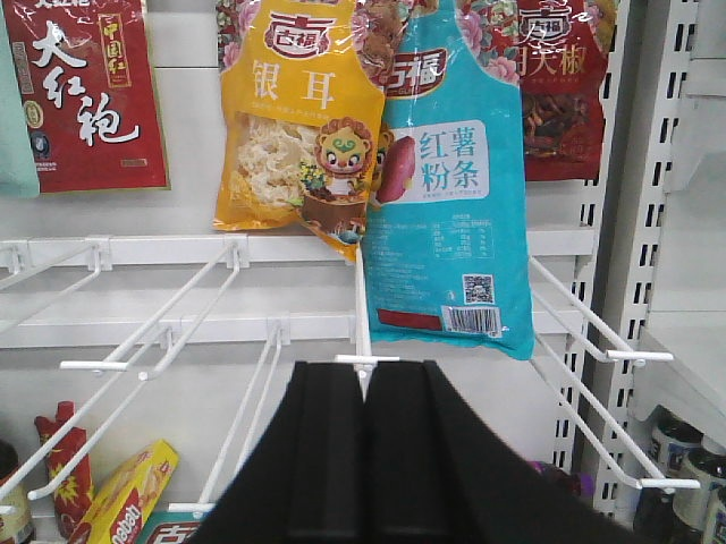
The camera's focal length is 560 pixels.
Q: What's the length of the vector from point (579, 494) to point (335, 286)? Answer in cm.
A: 40.4
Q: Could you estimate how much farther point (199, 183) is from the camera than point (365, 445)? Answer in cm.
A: 53.0
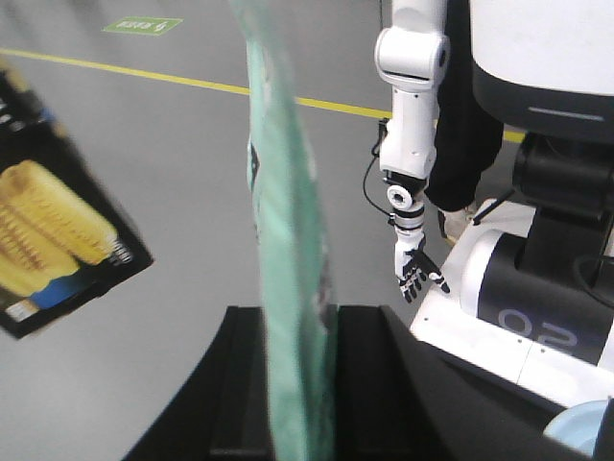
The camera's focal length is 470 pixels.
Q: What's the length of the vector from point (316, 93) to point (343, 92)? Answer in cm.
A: 14.1
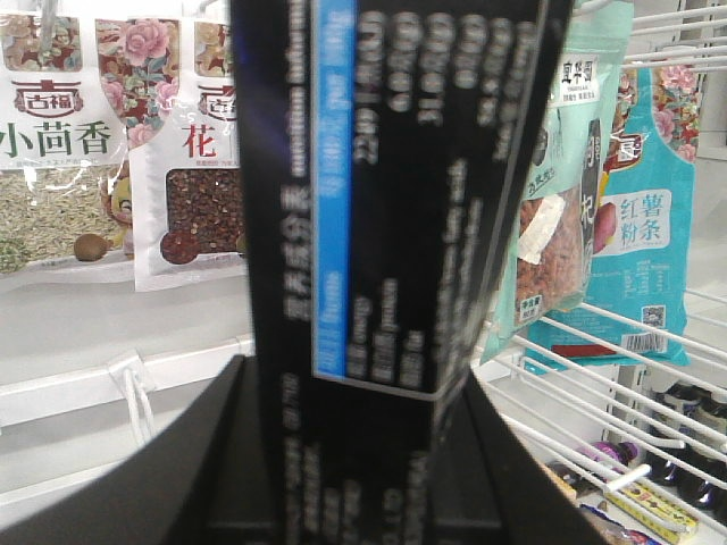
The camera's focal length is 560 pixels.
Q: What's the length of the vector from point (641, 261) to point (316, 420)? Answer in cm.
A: 70.5
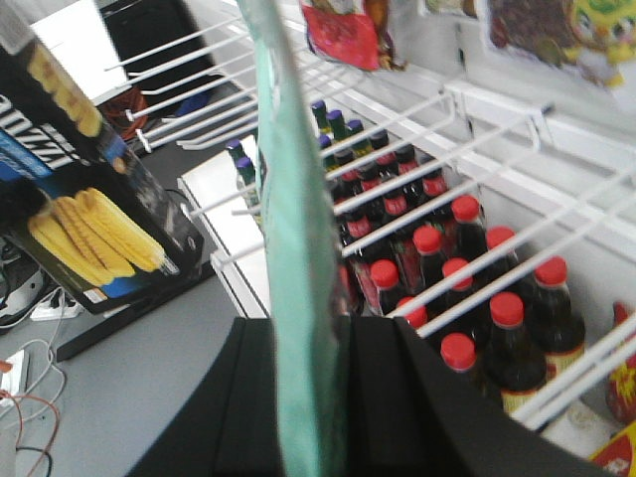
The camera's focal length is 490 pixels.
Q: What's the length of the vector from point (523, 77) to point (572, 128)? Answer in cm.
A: 8.2
